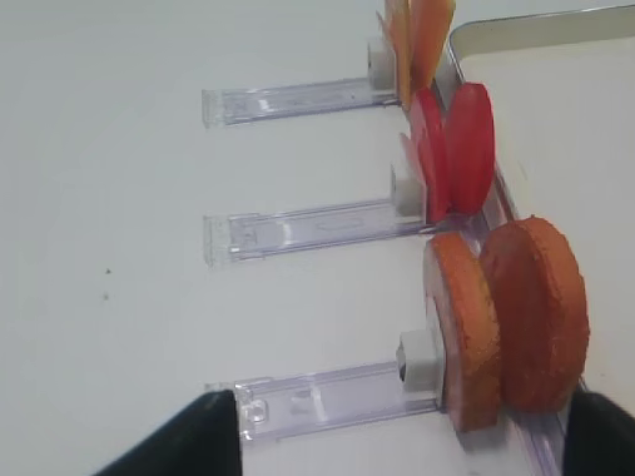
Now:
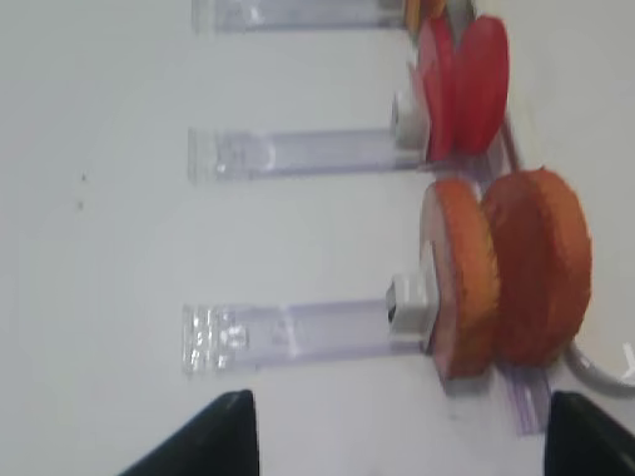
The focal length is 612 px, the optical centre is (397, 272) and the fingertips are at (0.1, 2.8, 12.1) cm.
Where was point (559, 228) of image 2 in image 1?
[552, 270]
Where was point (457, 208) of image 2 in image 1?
[452, 259]
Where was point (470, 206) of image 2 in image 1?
[464, 256]
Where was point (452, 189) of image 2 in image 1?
[447, 243]
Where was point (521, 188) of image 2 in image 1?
[514, 237]
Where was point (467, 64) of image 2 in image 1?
[455, 128]
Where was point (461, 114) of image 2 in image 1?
[454, 175]
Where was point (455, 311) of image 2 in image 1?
[459, 359]
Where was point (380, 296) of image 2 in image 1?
[391, 357]
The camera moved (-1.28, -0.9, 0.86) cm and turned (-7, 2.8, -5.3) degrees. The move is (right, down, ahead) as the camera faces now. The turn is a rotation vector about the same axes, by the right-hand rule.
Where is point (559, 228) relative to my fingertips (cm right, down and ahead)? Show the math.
Match in image 1: (552, 270)
Lens distortion: small
Corrected for the turn = (552, 270) rotated by (7, -2.8, 5.3) degrees = (524, 208)
Disparity in x = 524 − 559 = -35 px
Pixels from centre = 524 − 397 = 127 px
Depth = (focal length × move right − pixels from centre × move ahead) ÷ disparity = (612 × (-1.28) − 127 × 0.86) ÷ (-35) = (-783.36 − 109.22) ÷ (-35) = -892.58 ÷ (-35) = 25.5 cm
Right of the camera = (x − centre x) × depth ÷ focal length = (559 − 397) × 25.5 ÷ 612 = 6.8 cm
Down from the camera = (y − centre y) × depth ÷ focal length = (228 − 272) × 25.5 ÷ 612 = -1.8 cm
From the fingertips = (right, down, depth) − fingertips = (6.8, -1.8, 25.5) − (0.1, 2.8, 12.1) = (6.7, -4.6, 13.4) cm
Would the fingertips close on that exact spot? no
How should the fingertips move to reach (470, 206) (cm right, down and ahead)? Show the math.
Match in image 1: (464, 256)
Lens distortion: small
Corrected for the turn = (464, 256) rotated by (7, -2.8, 5.3) degrees = (439, 186)
Disparity in x = 439 − 470 = -31 px
Pixels from centre = 439 − 397 = 42 px
Depth = (focal length × move right − pixels from centre × move ahead) ÷ disparity = (612 × (-1.28) − 42 × 0.86) ÷ (-31) = (-783.36 − 36.12) ÷ (-31) = -819.48 ÷ (-31) = 26.4 cm
Right of the camera = (x − centre x) × depth ÷ focal length = (470 − 397) × 26.4 ÷ 612 = 3.1 cm
Down from the camera = (y − centre y) × depth ÷ focal length = (206 − 272) × 26.4 ÷ 612 = -2.8 cm
From the fingertips = (right, down, depth) − fingertips = (3.1, -2.8, 26.4) − (0.1, 2.8, 12.1) = (3.0, -5.6, 14.3) cm
Would the fingertips close on that exact spot? no
